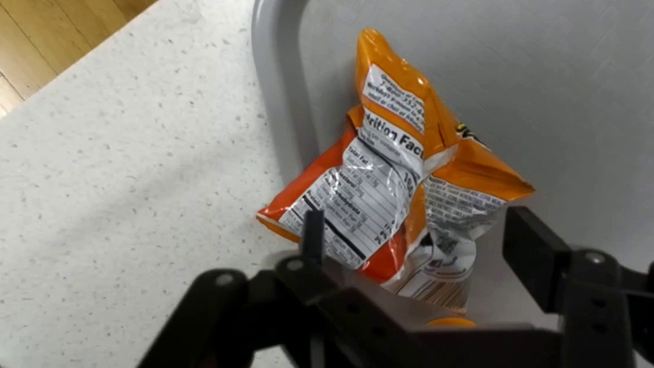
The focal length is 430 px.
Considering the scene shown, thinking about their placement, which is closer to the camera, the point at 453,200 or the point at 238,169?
the point at 453,200

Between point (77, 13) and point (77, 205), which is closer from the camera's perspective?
point (77, 205)

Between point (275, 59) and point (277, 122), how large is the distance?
31mm

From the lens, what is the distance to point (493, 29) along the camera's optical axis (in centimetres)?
21.3

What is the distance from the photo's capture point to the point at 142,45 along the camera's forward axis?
223 millimetres

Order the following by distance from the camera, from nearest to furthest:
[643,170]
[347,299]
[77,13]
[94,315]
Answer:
[347,299]
[643,170]
[94,315]
[77,13]

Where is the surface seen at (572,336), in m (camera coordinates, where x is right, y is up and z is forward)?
(0.048, -0.030, 0.083)

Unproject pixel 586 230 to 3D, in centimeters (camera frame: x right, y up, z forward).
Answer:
(14.6, -2.6, 24.1)

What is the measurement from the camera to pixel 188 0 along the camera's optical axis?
0.707ft

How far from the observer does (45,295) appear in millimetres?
269

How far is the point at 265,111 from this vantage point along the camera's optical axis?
0.219 meters

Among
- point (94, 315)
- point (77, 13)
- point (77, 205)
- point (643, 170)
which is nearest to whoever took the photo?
point (643, 170)

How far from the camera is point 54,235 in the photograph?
0.256 meters

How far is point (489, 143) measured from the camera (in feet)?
0.752

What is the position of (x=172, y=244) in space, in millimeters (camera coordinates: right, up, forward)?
(-90, -35, 255)

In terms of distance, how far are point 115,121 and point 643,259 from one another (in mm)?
304

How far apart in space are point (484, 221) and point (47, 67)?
1244mm

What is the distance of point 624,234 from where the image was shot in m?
0.241

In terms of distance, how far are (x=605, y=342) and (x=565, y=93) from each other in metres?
0.172

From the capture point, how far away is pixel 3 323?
0.275 meters

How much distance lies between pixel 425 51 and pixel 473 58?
0.080 feet

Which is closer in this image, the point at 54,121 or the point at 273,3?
the point at 273,3
